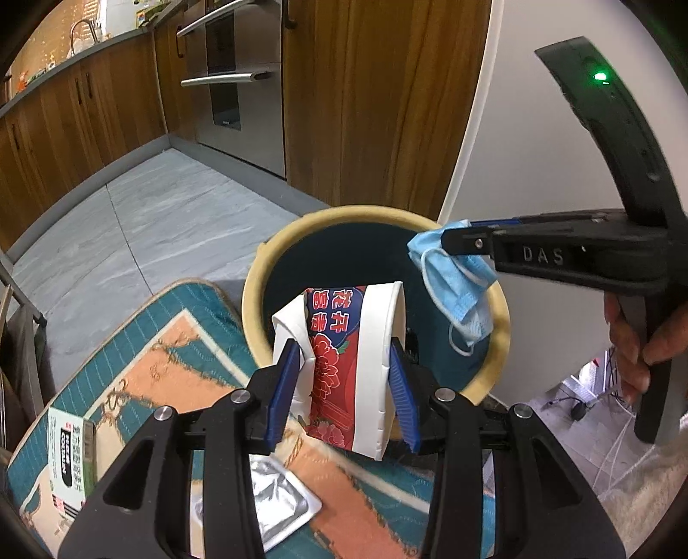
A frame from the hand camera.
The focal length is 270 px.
Query: From the camera's point of view, how much farther is point (313, 118) than point (474, 313)? (in centimeters) Format: JSON
Result: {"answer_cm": 29.7}
Query: Is point (169, 316) nearer to the camera than point (468, 260), or the other way round? Format: JSON
Result: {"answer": "point (468, 260)"}
Query: Is the distance from the camera to point (250, 69) smaller than the distance from the camera to point (496, 256)? Format: JSON
Result: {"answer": false}
Query: From this vantage point, how far off is point (259, 185)? (in centimeters) Format: JSON
Result: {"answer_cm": 76.4}
